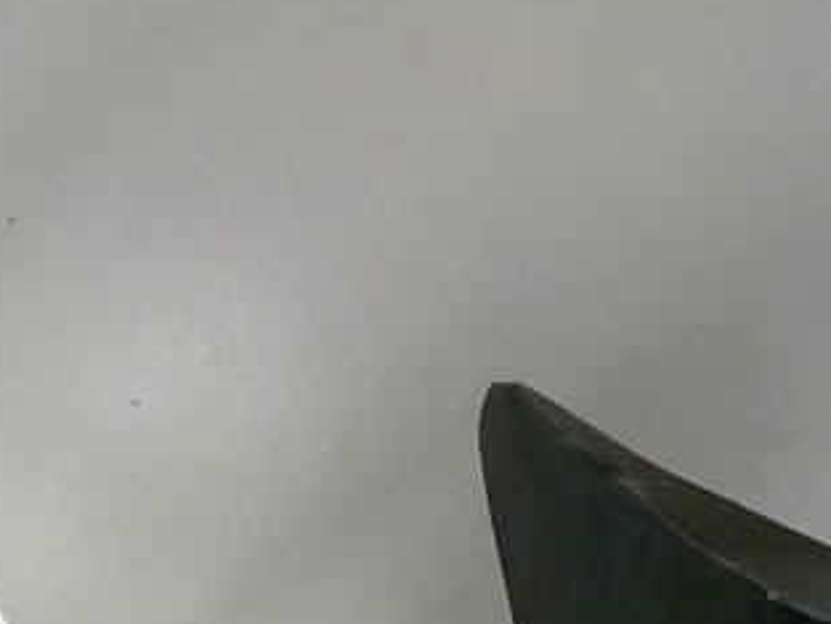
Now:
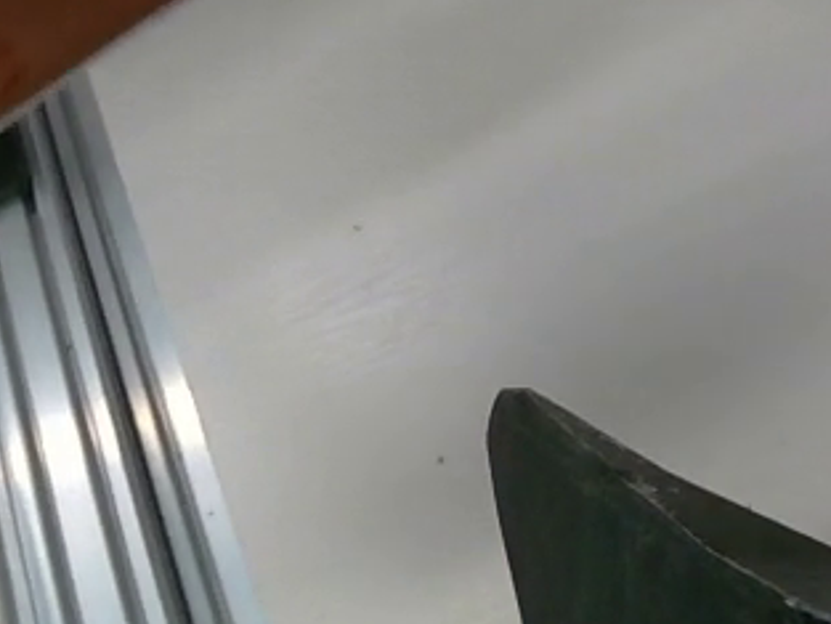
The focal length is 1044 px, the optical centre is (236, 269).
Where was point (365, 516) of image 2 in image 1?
[78, 484]
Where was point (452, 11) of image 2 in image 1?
[54, 1]
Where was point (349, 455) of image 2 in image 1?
[50, 432]
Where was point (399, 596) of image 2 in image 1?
[127, 547]
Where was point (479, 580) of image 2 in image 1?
[196, 502]
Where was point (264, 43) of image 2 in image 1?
out of view
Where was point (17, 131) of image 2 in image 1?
out of view
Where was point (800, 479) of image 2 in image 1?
[449, 299]
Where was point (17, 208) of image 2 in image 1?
out of view
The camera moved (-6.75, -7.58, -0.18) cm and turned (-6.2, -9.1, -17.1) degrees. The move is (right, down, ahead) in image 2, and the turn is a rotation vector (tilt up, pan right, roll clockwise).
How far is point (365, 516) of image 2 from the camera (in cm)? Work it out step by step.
Same point in image 1: (78, 484)
Lens distortion: small
Without the rotation = (78, 484) rotated by (6.2, 9.1, 17.1) degrees = (206, 338)
Disparity in y = 338 − 516 = -178 px
Pixels from centre = 338 − 269 = 69 px
Depth = (focal length × move down − pixels from centre × move ahead) ÷ disparity = (1044 × (-7.58) − 69 × (-0.18)) ÷ (-178) = (-7913.52 − (-12.42)) ÷ (-178) = -7901.1 ÷ (-178) = 44.4 cm
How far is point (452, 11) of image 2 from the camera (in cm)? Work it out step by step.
Same point in image 1: (54, 1)
Lens distortion: small
Without the rotation = (54, 1) rotated by (6.2, 9.1, 17.1) degrees = (322, -138)
Disparity in y = -138 − 11 = -149 px
Pixels from centre = -138 − 269 = -407 px
Depth = (focal length × move down − pixels from centre × move ahead) ÷ disparity = (1044 × (-7.58) − (-407) × (-0.18)) ÷ (-149) = (-7913.52 − 73.26) ÷ (-149) = -7986.78 ÷ (-149) = 53.6 cm
